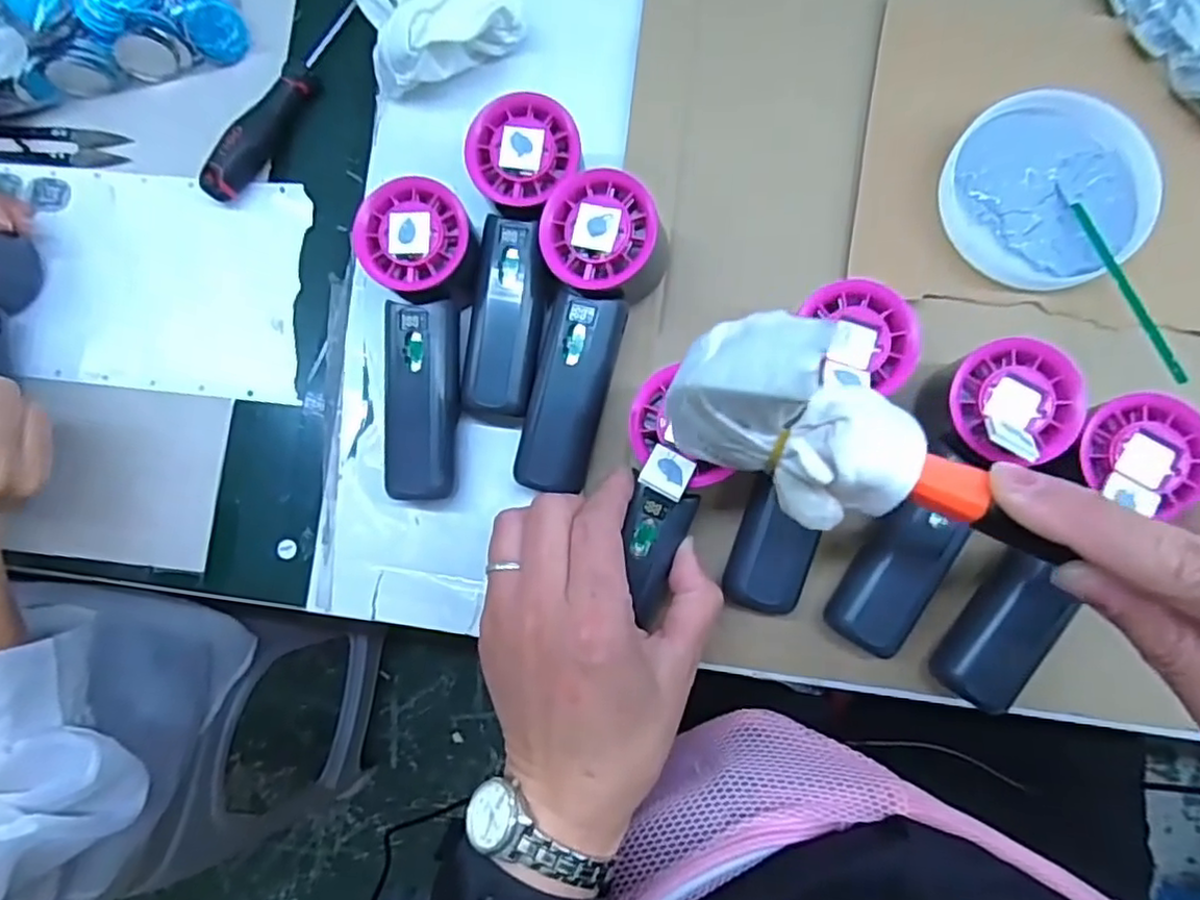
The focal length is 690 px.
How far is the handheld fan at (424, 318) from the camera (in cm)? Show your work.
Opposite edges: (414, 176), (414, 500)
Real size ≈ 16.8 cm
Size in the image = 500 − 176 = 324 px
Depth = focal length × real size ÷ size in the image = 690 × 16.8 ÷ 324 = 35.8 cm
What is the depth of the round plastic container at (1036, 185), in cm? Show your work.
Opposite edges: (938, 191), (1163, 191)
Real size ≈ 11.8 cm
Size in the image = 1163 − 938 = 225 px
Depth = focal length × real size ÷ size in the image = 690 × 11.8 ÷ 225 = 36.2 cm
